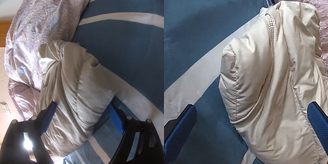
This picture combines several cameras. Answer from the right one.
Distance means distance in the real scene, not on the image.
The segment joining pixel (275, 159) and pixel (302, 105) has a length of 0.077 m.
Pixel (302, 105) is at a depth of 0.157 m.
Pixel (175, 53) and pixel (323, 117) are 0.132 m apart.
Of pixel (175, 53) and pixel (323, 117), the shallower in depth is pixel (323, 117).
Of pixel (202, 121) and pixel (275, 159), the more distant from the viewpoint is pixel (275, 159).
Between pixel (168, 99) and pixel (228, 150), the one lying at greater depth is pixel (228, 150).
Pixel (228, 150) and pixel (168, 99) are 0.092 m apart.
